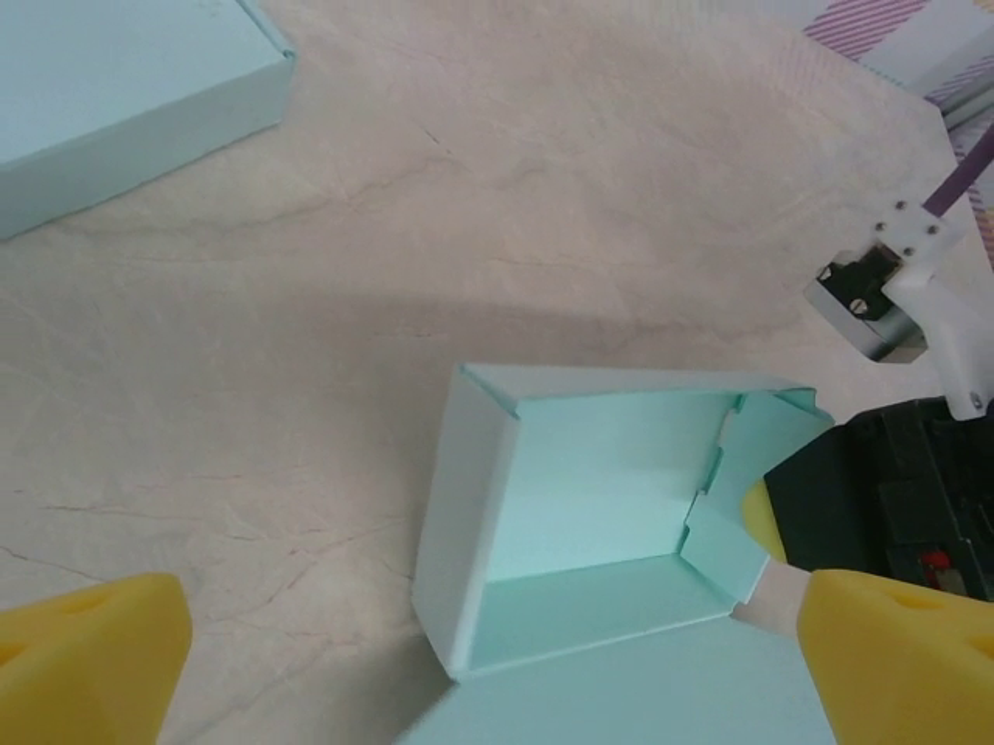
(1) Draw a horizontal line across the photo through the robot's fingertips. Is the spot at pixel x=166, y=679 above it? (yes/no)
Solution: no
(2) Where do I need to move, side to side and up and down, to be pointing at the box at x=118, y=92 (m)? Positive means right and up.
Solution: -0.131, 0.069
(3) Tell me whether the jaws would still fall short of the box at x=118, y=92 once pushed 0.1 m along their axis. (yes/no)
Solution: yes
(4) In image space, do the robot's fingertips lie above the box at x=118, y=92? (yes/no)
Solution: no
